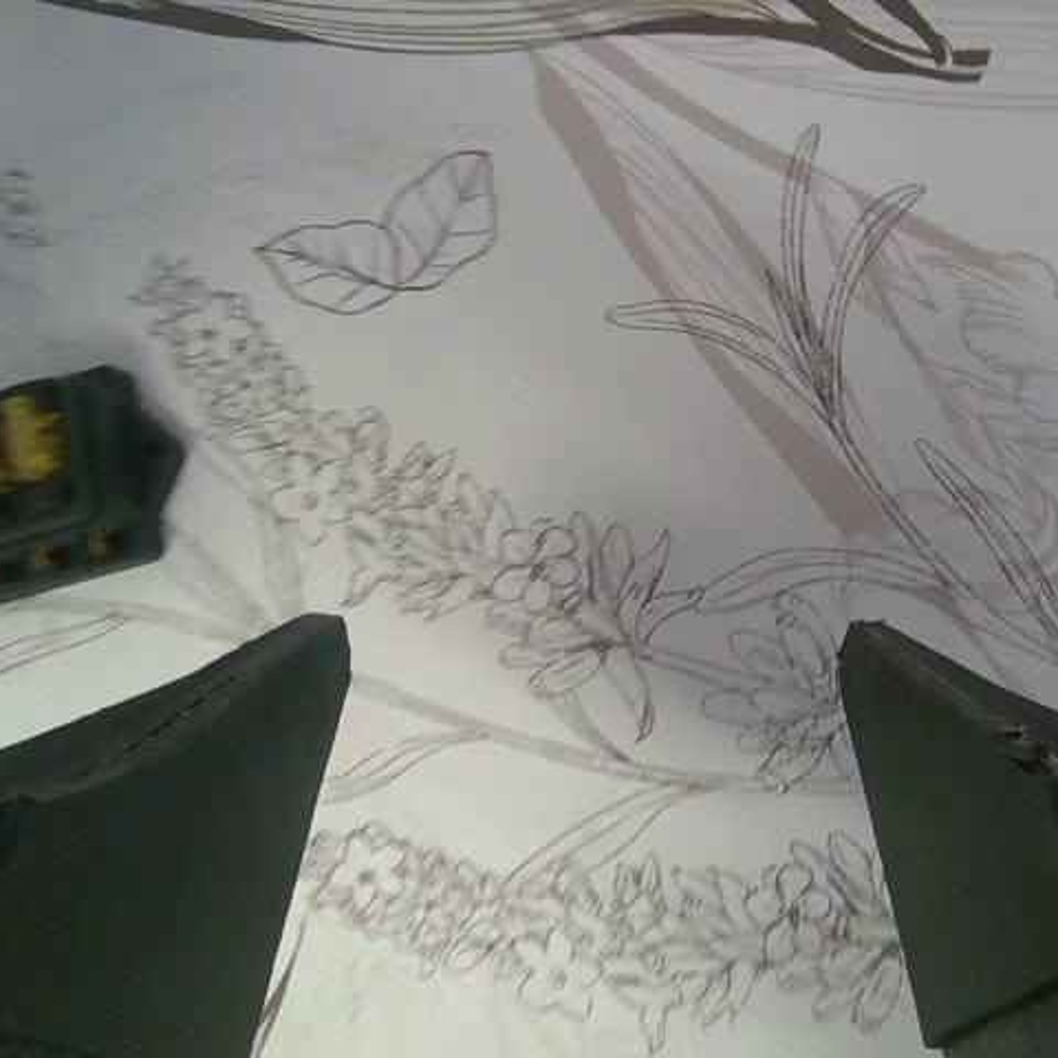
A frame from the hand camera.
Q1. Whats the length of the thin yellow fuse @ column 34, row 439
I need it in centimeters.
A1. 2.0 centimetres.

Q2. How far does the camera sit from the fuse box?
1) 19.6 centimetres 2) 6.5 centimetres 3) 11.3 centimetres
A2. 1

